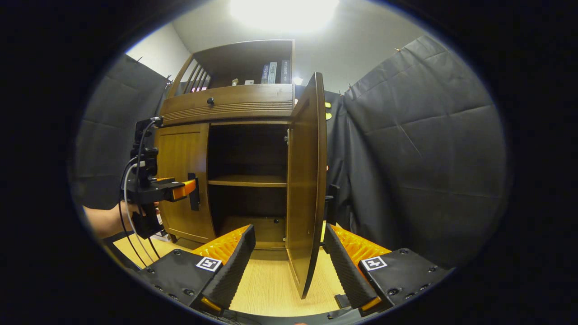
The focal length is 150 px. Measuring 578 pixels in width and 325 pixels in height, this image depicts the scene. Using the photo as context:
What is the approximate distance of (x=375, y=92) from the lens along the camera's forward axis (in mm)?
785

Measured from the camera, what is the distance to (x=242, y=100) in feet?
1.404

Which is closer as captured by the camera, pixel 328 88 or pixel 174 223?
pixel 174 223

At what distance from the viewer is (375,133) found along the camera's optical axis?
81.4 centimetres

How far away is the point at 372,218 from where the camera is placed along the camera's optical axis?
79.2 cm

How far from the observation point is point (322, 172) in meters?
0.179

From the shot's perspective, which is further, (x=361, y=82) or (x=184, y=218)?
(x=361, y=82)

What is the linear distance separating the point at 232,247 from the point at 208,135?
1.467ft

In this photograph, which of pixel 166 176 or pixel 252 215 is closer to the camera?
pixel 166 176

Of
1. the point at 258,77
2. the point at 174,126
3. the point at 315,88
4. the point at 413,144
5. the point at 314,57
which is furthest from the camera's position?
the point at 314,57

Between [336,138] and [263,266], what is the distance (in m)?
1.209

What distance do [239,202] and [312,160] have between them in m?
0.719

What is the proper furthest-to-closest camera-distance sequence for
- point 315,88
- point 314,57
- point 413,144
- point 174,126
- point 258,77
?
1. point 314,57
2. point 258,77
3. point 413,144
4. point 174,126
5. point 315,88

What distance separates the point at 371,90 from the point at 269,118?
91.1 cm

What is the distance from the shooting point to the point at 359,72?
4.243 feet

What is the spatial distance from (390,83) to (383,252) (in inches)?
40.47

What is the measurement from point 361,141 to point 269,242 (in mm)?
981

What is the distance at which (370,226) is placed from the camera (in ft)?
2.593

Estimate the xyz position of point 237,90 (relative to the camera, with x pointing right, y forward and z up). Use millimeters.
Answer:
(-187, 430, 303)

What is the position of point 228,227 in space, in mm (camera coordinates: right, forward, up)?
(-301, 608, -340)

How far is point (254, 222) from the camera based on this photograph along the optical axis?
70.6cm

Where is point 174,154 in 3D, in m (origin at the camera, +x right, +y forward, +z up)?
(-0.422, 0.412, 0.049)

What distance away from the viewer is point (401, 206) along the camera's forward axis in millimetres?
591
